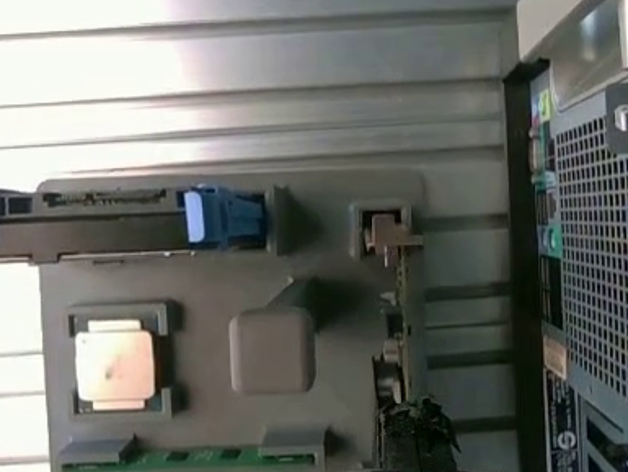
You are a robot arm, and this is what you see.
**If I'm looking through this camera, how far away is pixel 545,267 in m?**
0.334

**What's farther from the viewpoint: pixel 20,196 or pixel 540,204?**
pixel 540,204

**What's the distance to pixel 294,271 from the camera position in m?**
0.370

**Give me the depth of pixel 20,365. Report lengths in m.**
0.389

**Pixel 248,178 is how far from the camera in m?**
0.371

